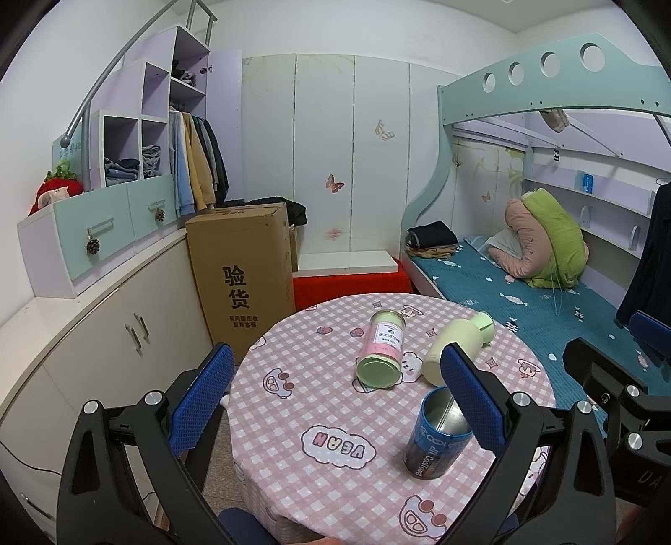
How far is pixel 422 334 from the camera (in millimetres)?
511

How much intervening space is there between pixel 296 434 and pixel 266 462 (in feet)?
0.20

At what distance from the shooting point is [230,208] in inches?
52.08

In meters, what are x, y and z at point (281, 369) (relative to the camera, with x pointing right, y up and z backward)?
(-0.096, -0.169, -0.431)

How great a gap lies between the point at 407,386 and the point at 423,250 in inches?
56.62

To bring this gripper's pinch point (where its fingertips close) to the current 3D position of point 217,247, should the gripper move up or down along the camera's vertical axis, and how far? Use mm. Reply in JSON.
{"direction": "up", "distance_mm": 156}

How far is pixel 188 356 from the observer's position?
1.05 metres

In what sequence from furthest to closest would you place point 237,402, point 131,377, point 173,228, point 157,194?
1. point 173,228
2. point 157,194
3. point 131,377
4. point 237,402

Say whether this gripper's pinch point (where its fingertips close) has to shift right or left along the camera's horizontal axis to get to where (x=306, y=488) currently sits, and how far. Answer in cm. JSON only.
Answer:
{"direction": "left", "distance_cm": 3.4}

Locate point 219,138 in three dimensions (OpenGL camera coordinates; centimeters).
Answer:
(-79.2, 92.5, -146.4)

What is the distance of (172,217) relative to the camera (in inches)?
43.40

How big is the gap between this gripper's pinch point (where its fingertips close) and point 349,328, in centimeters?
42.6

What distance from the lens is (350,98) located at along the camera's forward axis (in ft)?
4.93

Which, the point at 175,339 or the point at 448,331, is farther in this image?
the point at 175,339

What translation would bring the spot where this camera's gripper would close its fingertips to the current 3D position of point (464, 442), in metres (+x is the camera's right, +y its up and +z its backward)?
(0.128, -0.133, -0.063)

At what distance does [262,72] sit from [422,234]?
1.63m

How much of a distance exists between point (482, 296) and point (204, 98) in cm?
213.8

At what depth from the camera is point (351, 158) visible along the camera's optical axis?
1.69 m

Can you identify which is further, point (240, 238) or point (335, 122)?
point (335, 122)

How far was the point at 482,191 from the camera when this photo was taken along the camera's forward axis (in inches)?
71.44

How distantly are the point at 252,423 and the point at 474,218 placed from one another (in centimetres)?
215.5

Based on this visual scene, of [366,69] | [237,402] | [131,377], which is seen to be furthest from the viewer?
[366,69]

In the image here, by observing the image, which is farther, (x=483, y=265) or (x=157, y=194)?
(x=483, y=265)

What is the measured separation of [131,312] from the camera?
673 mm

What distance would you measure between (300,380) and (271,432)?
11.3 cm

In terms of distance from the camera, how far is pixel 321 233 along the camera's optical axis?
1.89 m

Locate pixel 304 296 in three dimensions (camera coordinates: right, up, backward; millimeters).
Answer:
(-190, -139, -1602)
